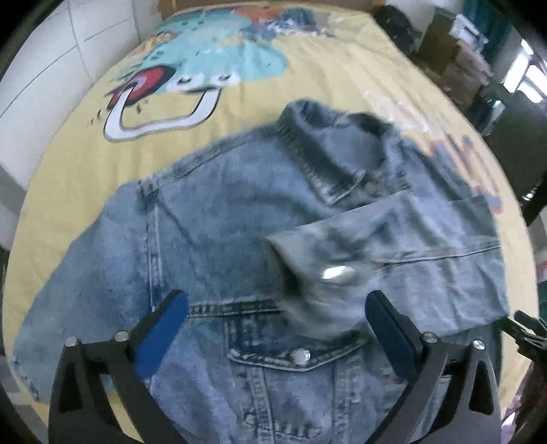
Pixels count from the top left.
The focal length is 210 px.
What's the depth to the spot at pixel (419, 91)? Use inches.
about 16.7 in

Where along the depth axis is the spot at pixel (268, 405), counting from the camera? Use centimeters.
about 13.6 cm

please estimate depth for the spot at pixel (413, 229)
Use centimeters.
about 20.3 cm

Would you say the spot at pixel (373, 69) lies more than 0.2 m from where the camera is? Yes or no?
yes

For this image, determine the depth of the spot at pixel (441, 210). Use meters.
about 0.222 m

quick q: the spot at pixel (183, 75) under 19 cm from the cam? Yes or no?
no

